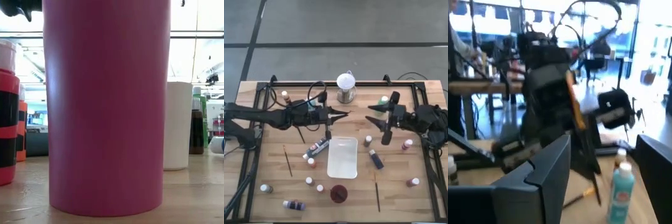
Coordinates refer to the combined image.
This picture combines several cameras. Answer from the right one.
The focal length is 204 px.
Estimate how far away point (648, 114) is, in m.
3.58
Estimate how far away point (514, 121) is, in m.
2.58
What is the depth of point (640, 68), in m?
4.95
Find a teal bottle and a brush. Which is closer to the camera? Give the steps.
Teal bottle: pixel (621, 186), depth ≈ 44.4 cm
Brush: pixel (577, 118), depth ≈ 24.6 cm
Comparison: 24.6 < 44.4
Closer: brush
